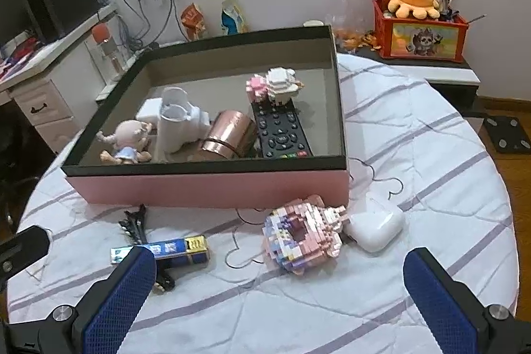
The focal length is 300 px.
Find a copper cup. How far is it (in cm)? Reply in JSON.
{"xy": [228, 137], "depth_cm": 25.1}
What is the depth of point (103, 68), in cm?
104.7
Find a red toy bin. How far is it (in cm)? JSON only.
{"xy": [421, 36], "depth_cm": 86.5}
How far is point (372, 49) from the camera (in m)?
1.004
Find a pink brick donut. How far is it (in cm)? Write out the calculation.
Location: (300, 238)
Edge pixels: (265, 252), (345, 214)
Apparent span = sqrt((345 - 265)**2 + (252 - 214)**2) = 89 px
Actual span ~ 6.4 cm
Distance from the camera = focal length * actual span / apparent span = 300 * 6.4 / 89 = 21.6 cm
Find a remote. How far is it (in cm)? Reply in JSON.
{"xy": [281, 132], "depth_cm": 28.1}
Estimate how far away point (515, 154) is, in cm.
105.8
